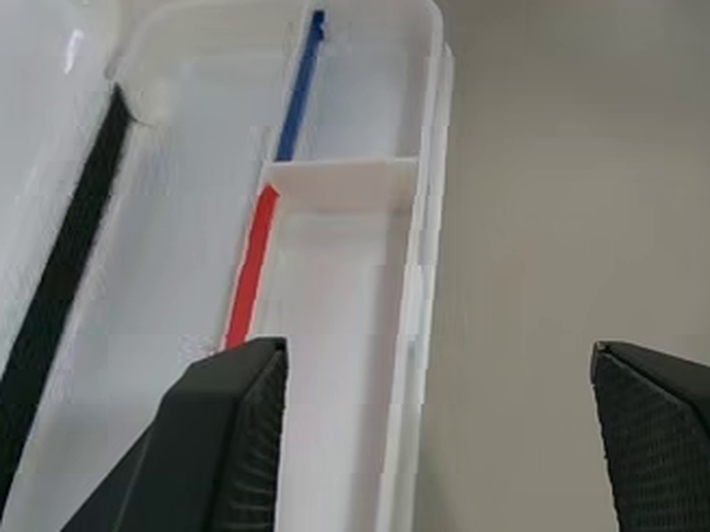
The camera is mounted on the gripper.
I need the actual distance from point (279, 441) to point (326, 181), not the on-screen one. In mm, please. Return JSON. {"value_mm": 114}
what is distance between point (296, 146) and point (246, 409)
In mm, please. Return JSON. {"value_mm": 148}
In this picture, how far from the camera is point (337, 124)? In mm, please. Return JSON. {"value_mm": 220}
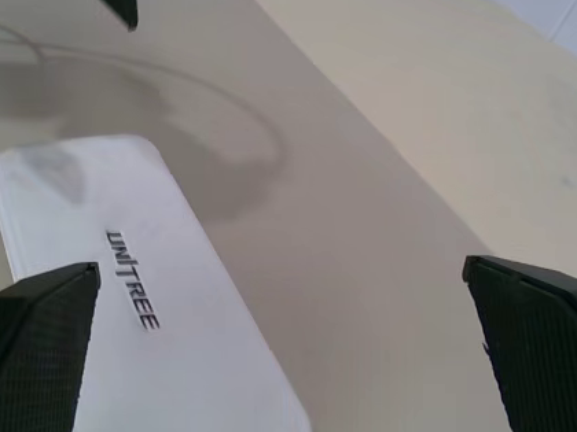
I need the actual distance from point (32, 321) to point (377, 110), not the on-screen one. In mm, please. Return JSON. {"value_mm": 400}
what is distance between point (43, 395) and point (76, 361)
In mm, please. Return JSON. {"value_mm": 15}
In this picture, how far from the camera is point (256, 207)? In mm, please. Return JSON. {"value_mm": 310}
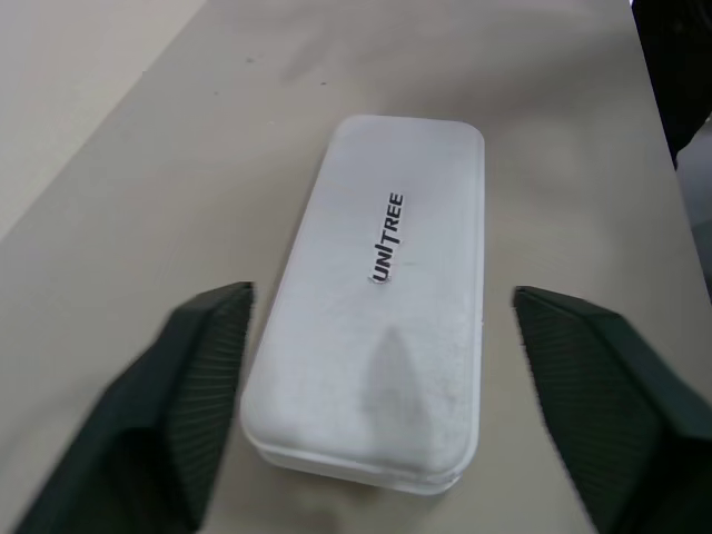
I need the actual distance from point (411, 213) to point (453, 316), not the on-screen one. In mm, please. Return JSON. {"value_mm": 52}
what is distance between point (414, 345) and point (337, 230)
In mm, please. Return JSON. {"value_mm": 60}
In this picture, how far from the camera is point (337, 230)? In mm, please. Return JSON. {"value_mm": 182}
